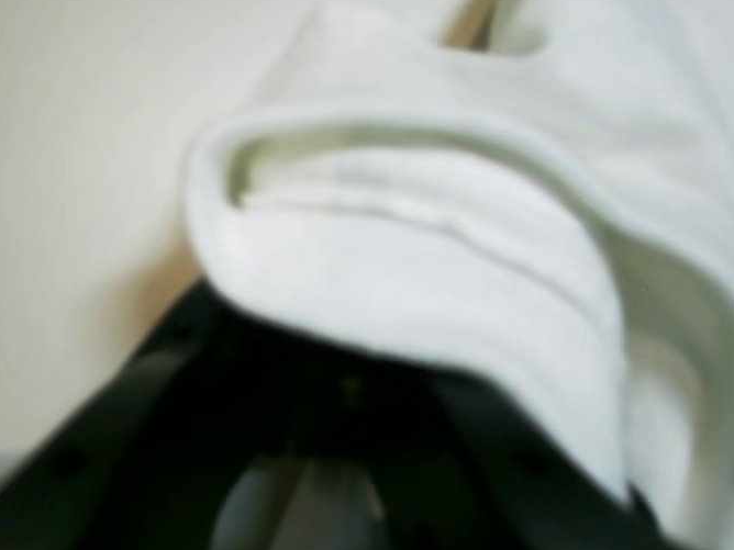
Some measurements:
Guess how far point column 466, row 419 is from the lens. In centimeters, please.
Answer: Around 7 centimeters.
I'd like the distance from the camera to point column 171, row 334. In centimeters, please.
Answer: Around 9 centimeters.
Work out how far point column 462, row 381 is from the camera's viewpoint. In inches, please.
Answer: Around 3 inches.
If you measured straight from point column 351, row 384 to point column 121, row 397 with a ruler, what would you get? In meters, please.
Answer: Around 0.04 meters.
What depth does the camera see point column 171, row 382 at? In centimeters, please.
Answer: Around 8 centimeters.
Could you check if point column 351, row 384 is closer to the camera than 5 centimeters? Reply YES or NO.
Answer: NO.
